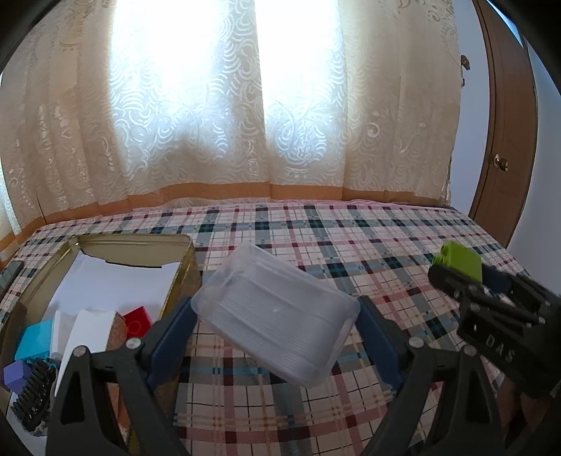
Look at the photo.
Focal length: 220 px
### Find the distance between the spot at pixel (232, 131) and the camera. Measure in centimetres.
31.1 centimetres.

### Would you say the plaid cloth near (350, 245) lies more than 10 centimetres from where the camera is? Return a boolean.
true

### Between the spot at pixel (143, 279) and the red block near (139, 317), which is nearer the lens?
I'd say the red block near (139, 317).

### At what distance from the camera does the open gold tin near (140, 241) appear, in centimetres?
That's 20.7 centimetres.

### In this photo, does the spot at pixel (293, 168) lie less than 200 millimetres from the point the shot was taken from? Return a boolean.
false

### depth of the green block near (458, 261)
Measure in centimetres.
About 12.1 centimetres.

